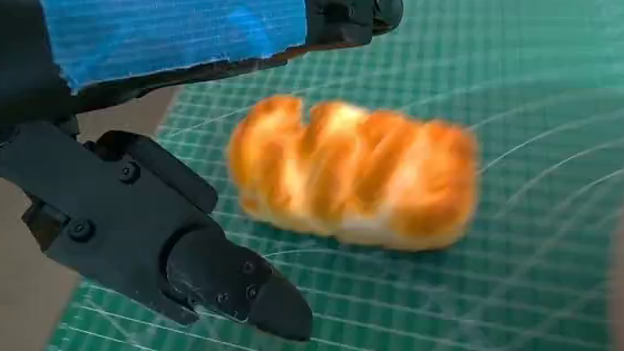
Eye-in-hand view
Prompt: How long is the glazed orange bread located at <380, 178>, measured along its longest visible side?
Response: 0.111 m

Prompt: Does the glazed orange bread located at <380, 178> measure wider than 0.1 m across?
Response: no

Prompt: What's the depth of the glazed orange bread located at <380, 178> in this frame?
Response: 0.177 m

